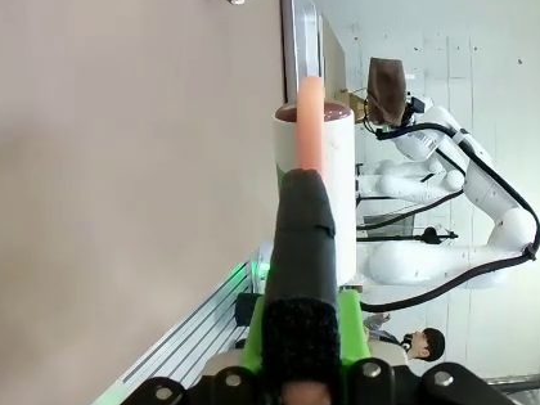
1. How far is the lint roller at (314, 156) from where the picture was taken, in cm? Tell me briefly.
Somewhere near 20.0cm.
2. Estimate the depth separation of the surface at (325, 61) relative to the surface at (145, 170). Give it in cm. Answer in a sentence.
Depth difference is 198.6cm.
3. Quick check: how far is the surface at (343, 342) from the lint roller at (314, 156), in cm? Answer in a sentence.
That's roughly 10.0cm.
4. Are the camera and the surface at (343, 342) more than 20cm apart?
No.
